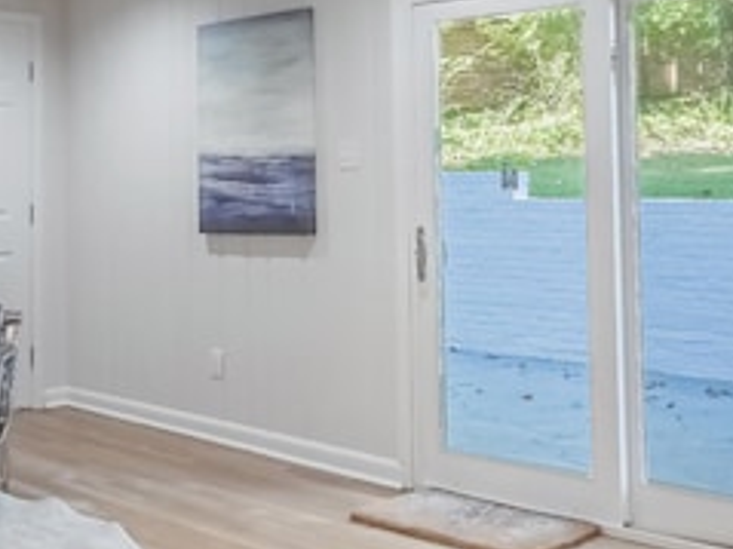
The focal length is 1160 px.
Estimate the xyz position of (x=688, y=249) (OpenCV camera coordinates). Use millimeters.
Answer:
(1102, -96, 4132)

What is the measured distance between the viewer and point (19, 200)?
20.6ft

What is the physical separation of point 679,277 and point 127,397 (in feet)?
10.6

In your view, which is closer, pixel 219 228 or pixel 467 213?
pixel 467 213

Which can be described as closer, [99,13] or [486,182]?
[486,182]

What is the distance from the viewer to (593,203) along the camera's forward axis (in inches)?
169

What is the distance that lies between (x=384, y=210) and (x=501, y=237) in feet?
1.95

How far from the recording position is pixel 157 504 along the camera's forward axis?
466 cm

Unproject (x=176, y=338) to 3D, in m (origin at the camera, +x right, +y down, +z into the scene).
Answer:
(-0.97, 0.32, 5.93)

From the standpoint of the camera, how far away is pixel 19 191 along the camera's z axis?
6270mm

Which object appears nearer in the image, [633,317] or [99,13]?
[633,317]

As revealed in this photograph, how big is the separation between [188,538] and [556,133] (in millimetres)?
1999

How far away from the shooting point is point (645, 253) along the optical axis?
13.9ft

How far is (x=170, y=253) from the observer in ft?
19.4

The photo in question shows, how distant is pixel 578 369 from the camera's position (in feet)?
14.5

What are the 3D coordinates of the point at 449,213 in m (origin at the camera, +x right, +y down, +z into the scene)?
(0.33, -0.26, 4.76)

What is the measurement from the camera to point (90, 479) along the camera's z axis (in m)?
4.99

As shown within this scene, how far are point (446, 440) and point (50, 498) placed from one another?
1599 mm

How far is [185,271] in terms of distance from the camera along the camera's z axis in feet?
19.2

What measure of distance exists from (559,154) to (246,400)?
6.79ft

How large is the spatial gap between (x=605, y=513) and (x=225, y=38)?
2726 mm
